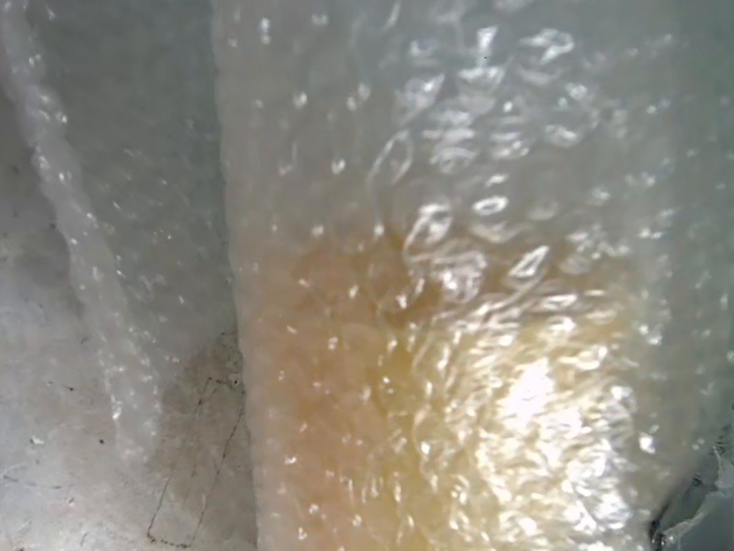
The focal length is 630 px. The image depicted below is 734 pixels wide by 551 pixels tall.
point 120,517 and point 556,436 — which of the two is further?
point 120,517

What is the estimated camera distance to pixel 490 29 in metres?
0.097

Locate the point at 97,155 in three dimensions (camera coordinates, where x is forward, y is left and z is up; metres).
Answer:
(0.180, 0.077, 0.031)

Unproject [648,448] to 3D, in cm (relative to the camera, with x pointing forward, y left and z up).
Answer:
(13.0, -5.7, -3.4)

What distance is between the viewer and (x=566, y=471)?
0.129m

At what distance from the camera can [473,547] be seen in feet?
0.434

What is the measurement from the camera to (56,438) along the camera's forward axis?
17.0 cm

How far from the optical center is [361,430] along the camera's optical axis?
4.98 inches

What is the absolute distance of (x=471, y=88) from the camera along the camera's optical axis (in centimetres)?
10.0

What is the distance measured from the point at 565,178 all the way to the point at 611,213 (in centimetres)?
1.0

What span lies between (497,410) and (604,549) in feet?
0.141

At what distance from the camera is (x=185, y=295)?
19.9 cm

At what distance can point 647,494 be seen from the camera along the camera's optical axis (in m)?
0.134

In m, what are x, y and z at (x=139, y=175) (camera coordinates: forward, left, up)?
(0.188, 0.068, 0.027)

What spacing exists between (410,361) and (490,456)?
27mm

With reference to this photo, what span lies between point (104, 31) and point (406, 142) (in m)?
0.121

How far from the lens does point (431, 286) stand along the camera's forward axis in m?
0.113

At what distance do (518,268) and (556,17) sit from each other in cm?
3.5

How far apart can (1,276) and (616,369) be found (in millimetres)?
150
